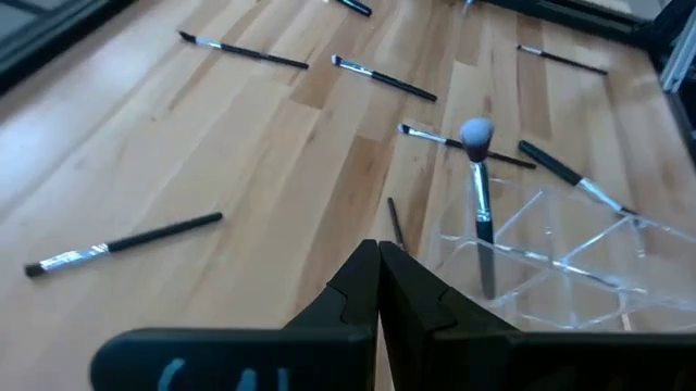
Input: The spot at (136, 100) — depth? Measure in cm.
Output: Approximately 35.1 cm.
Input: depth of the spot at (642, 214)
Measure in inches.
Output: Approximately 14.6 in.
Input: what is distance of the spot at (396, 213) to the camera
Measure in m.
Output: Approximately 0.323 m.
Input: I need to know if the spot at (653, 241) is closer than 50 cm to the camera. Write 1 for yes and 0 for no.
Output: 1
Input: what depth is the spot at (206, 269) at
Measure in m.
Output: Approximately 0.267 m.
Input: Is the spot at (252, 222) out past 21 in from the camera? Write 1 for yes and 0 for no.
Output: 0
